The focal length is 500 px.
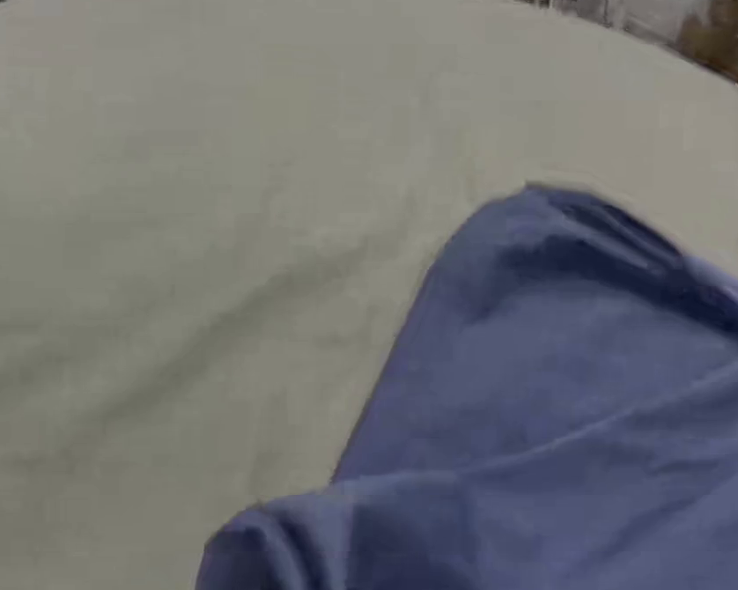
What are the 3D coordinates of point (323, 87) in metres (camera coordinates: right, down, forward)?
(-0.037, -0.188, 0.431)

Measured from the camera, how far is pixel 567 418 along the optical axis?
205mm

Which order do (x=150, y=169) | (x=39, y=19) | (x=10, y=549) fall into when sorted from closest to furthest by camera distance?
(x=10, y=549), (x=150, y=169), (x=39, y=19)

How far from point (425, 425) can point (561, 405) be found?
0.065 m

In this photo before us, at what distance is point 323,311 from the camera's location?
23.6 centimetres

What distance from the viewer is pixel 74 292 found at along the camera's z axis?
0.224 metres

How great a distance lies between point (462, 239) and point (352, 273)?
65 millimetres

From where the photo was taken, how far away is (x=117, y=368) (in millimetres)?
196

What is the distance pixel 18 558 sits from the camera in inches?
5.17

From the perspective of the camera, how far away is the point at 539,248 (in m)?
0.269

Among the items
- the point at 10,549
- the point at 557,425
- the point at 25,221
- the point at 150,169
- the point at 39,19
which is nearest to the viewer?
the point at 10,549

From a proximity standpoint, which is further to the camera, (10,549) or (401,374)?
(401,374)

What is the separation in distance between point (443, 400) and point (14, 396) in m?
0.187

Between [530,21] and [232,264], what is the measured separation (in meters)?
0.862

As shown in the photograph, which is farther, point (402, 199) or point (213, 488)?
point (402, 199)

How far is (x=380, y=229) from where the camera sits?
0.945 feet

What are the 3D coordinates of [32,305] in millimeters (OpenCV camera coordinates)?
(-168, -1, 214)

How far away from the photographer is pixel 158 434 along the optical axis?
178mm

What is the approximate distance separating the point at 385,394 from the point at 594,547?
10.5 centimetres

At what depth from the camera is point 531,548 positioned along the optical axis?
6.33 inches

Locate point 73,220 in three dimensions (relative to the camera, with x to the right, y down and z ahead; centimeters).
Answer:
(-17.3, -5.1, 26.4)

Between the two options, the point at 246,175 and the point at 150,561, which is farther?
the point at 246,175

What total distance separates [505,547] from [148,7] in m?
0.828
